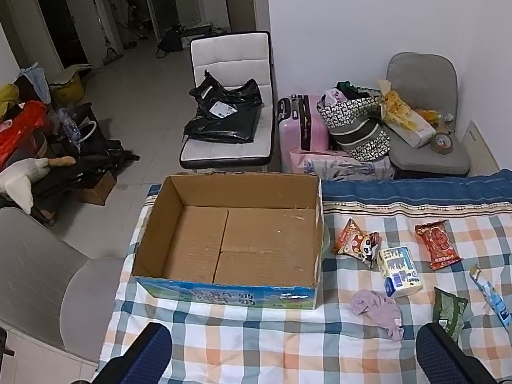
Looking at the picture, what's the actual width of the crumpled purple cloth near (x=376, y=308)? Roughly is fine. ~6 cm
For the log: distance between the loaded grey chair near (x=424, y=120) and the green packet near (x=450, y=312)? Roughly is fine. ~99 cm
Need depth of the crumpled purple cloth near (x=376, y=308) from the camera. Roughly is fine. ~50 cm
Depth of the empty cardboard box near (x=227, y=242) from the viewer? Roughly is fine. ~61 cm
Give an estimate of the distance between the empty cardboard box near (x=227, y=242) and the red snack bag near (x=437, y=244). Roughly is fine. ~44 cm
